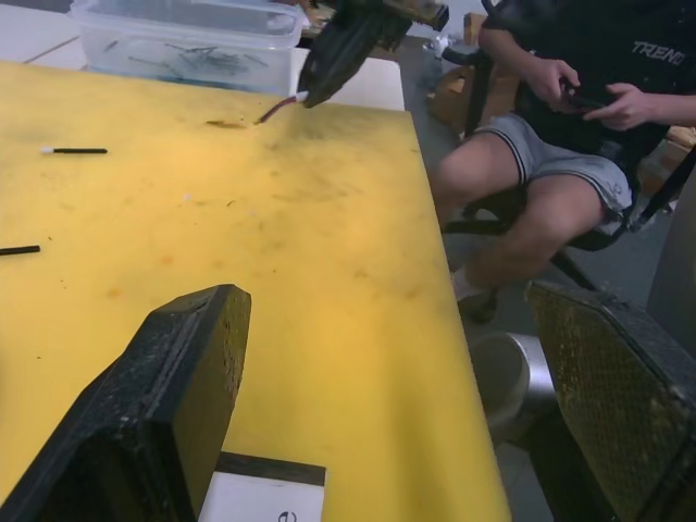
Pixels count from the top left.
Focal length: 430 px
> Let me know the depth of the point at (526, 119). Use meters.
0.940 meters
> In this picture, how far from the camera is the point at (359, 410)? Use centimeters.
16.5 centimeters
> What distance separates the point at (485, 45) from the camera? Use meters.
0.942 meters
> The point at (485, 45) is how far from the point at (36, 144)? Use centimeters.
92.6 centimeters
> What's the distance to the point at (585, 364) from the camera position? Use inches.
3.1 inches
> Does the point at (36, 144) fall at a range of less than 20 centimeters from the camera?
No
